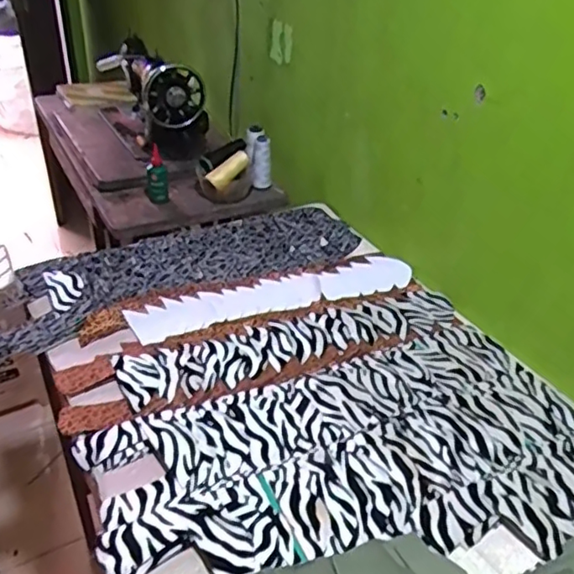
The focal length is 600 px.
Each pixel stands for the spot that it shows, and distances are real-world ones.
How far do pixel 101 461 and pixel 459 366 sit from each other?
1.650 feet

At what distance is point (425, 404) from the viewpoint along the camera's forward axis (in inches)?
31.39

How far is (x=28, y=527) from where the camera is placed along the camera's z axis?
151.3 cm

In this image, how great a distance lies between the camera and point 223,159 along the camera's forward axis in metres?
1.351

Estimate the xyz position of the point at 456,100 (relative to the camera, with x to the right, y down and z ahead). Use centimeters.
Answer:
(25.4, -28.1, 90.8)

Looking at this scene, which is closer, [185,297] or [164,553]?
[164,553]

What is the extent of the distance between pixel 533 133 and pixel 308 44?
628 millimetres

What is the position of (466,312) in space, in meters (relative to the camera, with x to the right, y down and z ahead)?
(0.289, 0.041, 0.974)

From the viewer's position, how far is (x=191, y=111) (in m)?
1.434

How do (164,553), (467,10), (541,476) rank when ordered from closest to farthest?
(164,553) → (541,476) → (467,10)

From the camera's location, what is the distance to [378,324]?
95.1 cm

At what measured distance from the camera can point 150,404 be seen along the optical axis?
787mm

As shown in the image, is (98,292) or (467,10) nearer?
(467,10)

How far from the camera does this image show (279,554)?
0.616 meters

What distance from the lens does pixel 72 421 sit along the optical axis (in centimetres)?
75.6

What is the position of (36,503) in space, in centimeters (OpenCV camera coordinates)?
(-64.9, 56.2, 156.2)

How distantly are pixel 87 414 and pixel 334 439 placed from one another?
31.4cm

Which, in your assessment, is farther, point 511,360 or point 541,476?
point 511,360

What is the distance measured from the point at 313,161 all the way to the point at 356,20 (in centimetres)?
31.9

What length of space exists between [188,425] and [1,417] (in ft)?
4.207

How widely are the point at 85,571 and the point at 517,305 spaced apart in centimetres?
115.7

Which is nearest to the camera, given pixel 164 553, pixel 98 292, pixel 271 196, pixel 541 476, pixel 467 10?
pixel 164 553

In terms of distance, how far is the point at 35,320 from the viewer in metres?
0.929
